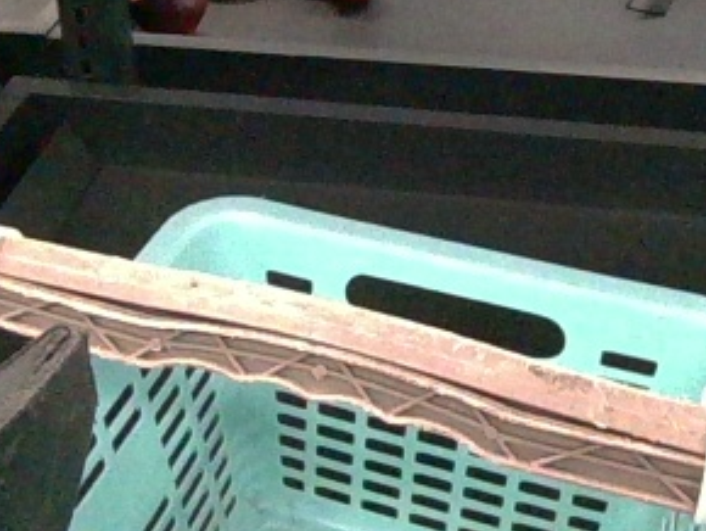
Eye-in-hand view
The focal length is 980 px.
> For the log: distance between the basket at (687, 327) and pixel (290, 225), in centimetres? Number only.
18.4
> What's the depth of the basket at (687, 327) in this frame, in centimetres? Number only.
41.7
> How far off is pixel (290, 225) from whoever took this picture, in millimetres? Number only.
460
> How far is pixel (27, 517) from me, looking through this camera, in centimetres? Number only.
8.8
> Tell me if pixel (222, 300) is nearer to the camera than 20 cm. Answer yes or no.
no
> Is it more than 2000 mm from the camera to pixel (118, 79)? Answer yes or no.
no
